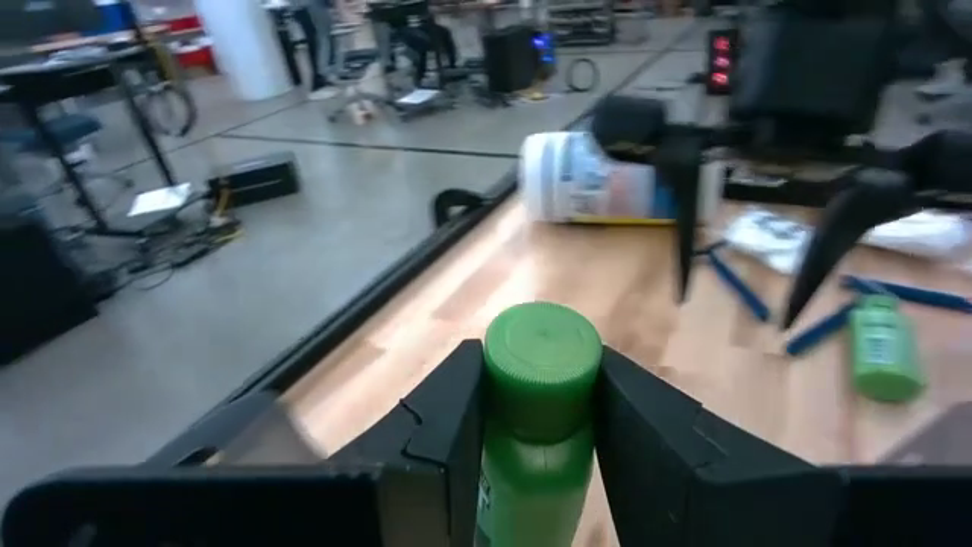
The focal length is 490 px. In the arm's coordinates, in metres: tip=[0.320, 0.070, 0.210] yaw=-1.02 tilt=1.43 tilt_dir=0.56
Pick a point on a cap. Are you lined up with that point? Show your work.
Cap: at (539, 360)
Where the gripper would land if lowered vertically: (535, 363)
Error right in the image ≈ 0.000 m
Error up in the image ≈ -0.014 m
Image right, in the arm's axes = (cos(yaw), sin(yaw)) = (cos(-1.02), sin(-1.02)) = (0.523, -0.852)
Image up, in the arm's axes = (-sin(yaw), cos(yaw)) = (0.852, 0.523)
Move = error right × image right + error up × image up = 0.000 × (0.523, -0.852) + (-0.014) × (0.852, 0.523) = (-0.012, -0.007) m
Target = tip + move = (0.320, 0.070) + (-0.012, -0.007) = (0.308, 0.063) m
Distance to move = √((-0.012)² + (-0.007)²) = 0.014 m
Lined up (within 0.02 m)? 0.014 < 0.02, so yes
